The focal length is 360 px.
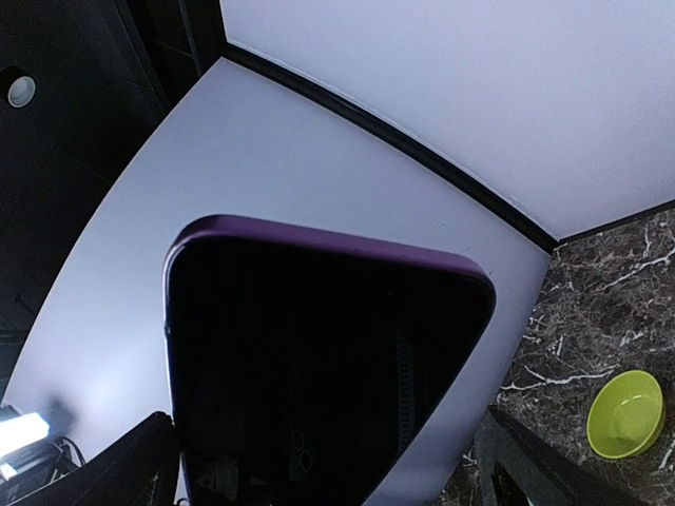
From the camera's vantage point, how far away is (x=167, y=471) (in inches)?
3.37

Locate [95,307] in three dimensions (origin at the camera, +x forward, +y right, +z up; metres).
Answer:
(0.646, -0.488, -0.112)

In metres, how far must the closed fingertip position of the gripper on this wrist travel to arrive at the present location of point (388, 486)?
0.71

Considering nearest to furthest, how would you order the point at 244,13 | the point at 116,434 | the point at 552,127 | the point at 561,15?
the point at 561,15
the point at 552,127
the point at 116,434
the point at 244,13

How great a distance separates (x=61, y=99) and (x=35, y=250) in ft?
4.41

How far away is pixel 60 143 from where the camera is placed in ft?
6.79

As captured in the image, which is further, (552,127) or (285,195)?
(285,195)

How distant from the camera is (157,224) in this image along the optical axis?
699 millimetres

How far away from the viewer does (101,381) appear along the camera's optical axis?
616 mm

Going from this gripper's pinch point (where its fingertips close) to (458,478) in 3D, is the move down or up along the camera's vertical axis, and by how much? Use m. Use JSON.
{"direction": "down", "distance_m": 0.390}

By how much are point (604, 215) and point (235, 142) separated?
79.9 cm

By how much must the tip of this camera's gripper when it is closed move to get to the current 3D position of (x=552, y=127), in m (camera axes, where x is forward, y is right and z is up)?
(0.411, 0.378, 0.266)

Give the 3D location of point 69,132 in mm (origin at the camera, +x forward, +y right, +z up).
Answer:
(2041, -1863, 876)

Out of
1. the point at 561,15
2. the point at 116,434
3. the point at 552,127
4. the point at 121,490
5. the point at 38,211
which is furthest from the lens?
the point at 38,211

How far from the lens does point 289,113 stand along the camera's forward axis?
2.575 ft

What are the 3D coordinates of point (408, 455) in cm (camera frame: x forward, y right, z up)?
(65.9, 16.7, -41.9)

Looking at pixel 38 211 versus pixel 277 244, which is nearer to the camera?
pixel 277 244

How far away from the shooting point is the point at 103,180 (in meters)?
2.47

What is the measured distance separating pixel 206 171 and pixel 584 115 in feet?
2.38

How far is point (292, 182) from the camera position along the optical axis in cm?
75.0

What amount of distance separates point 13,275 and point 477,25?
3486 mm

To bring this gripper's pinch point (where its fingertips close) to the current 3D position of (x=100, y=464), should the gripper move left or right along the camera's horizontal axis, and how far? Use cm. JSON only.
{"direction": "left", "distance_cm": 5.2}

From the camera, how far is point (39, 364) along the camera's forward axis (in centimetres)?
60.0

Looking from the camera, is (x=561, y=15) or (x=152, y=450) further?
(x=561, y=15)

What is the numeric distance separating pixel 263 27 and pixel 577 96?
2.104ft

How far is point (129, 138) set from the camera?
95.56 inches

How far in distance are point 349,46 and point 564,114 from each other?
0.41 m
